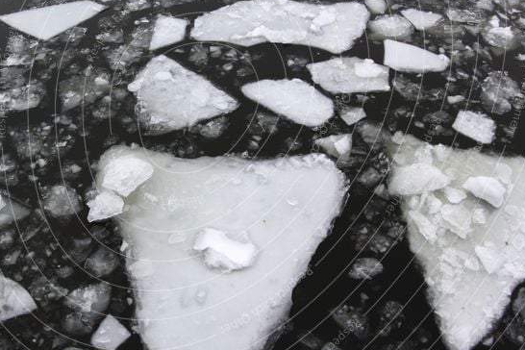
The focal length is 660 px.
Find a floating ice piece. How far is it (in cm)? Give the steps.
Location: (243, 217)
Endpoints: (145, 344), (303, 156)
Apparent size = √((303 − 145)² + (344 − 156)²) = 246 px
Physical size ≈ 131.8 cm
Distance = focal length × physical size / apparent size = 660 × 131.8 / 246 = 353.6 cm
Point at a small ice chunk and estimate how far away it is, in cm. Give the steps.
Location: (176, 96)
Endpoints: (129, 87), (237, 108)
Apparent size = √((237 − 129)² + (108 − 87)²) = 110 px
Physical size ≈ 71.1 cm
Distance = focal length × physical size / apparent size = 660 × 71.1 / 110 = 426.6 cm
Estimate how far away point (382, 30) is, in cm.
474.5
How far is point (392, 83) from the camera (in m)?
4.311
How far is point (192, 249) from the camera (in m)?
3.528
